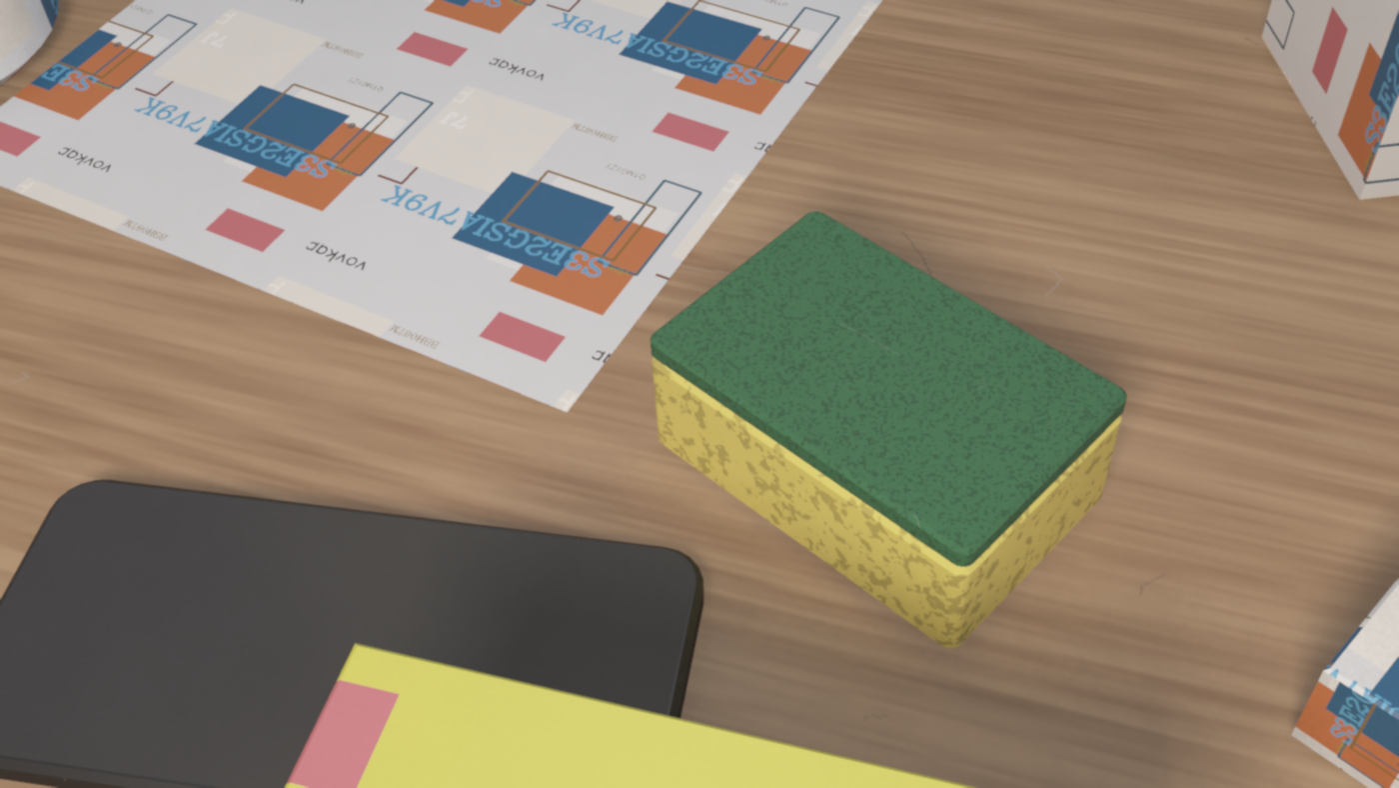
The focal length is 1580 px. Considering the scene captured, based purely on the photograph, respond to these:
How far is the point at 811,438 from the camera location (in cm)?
32.3

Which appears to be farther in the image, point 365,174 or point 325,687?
point 365,174

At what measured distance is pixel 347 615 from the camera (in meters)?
0.332

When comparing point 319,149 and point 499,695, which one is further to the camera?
point 319,149

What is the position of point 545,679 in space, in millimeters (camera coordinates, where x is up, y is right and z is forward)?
(-58, -31, 320)

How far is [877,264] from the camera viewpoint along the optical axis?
35.5 centimetres

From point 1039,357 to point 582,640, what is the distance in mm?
113

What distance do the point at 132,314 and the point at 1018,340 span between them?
0.732 ft

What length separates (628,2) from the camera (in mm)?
486

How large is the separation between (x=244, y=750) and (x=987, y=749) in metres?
0.147

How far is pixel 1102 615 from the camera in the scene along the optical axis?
335mm

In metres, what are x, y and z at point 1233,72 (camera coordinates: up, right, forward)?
(0.092, 0.153, 0.454)

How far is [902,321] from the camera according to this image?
344 millimetres

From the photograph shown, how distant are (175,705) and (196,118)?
0.201 m

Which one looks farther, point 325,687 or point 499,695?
point 325,687

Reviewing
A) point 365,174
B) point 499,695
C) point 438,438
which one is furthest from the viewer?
point 365,174

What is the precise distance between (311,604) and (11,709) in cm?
6.2

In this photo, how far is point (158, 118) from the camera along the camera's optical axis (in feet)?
1.497

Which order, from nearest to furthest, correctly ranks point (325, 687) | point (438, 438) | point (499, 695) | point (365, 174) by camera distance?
1. point (499, 695)
2. point (325, 687)
3. point (438, 438)
4. point (365, 174)

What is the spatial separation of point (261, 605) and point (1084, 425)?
176mm

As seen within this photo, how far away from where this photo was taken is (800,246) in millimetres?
360

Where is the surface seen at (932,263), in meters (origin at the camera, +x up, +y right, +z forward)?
(0.033, 0.060, 0.407)

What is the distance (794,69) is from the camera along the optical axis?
46.1 centimetres
